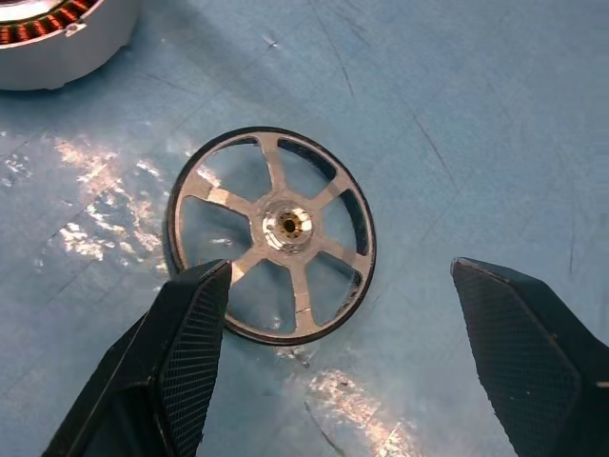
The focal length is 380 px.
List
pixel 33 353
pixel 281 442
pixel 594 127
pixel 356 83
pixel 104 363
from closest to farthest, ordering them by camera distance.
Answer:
pixel 104 363 < pixel 33 353 < pixel 281 442 < pixel 356 83 < pixel 594 127

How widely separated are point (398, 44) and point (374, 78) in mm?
31

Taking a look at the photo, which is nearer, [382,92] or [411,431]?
[411,431]

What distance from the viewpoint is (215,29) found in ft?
0.620

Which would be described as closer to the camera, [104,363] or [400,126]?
[104,363]

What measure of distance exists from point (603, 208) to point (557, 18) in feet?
0.450

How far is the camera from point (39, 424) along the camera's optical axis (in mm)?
132

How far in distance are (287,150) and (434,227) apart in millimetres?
88

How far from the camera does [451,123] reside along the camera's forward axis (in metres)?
0.220

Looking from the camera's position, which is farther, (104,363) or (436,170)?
(436,170)

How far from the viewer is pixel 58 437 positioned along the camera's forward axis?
54 millimetres

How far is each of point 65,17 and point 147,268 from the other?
96 mm

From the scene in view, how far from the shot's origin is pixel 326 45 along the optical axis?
210mm

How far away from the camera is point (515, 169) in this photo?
223 mm

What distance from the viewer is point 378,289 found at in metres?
0.183

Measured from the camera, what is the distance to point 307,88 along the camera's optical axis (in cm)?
19.9

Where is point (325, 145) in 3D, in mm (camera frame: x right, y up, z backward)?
(13, 42, -193)

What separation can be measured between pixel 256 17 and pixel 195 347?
18.6 centimetres

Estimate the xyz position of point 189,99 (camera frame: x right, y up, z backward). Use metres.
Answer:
(-0.052, 0.060, -0.174)

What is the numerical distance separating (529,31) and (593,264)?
6.24 inches

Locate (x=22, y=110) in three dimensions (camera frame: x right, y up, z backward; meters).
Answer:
(-0.115, 0.048, -0.152)

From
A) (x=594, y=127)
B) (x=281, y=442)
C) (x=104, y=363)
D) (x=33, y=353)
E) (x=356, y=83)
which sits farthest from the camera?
(x=594, y=127)

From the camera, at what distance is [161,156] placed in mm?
163
